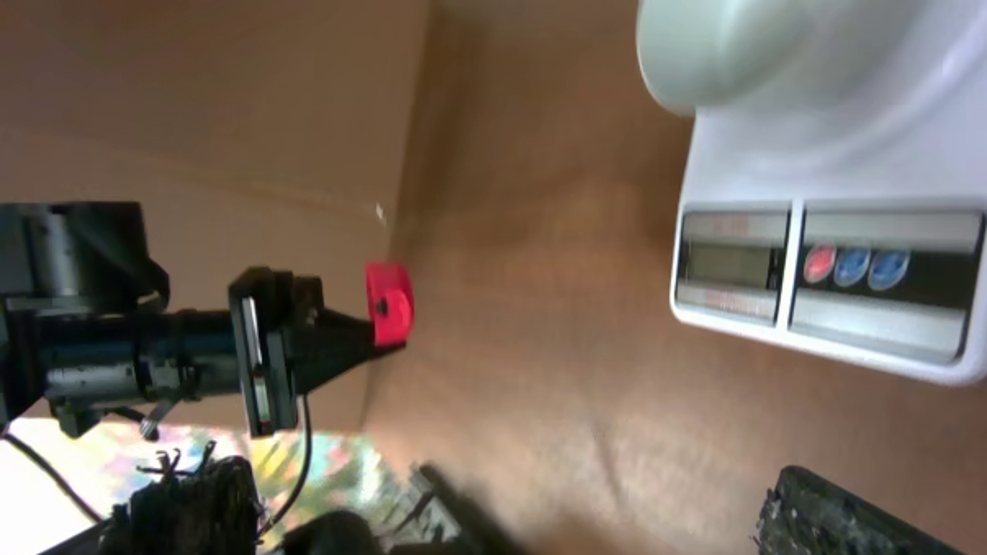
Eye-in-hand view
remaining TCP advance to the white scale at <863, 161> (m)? 0.147 meters
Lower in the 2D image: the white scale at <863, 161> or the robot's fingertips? the robot's fingertips
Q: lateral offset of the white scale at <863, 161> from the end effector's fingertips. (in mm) right by 139 millimeters
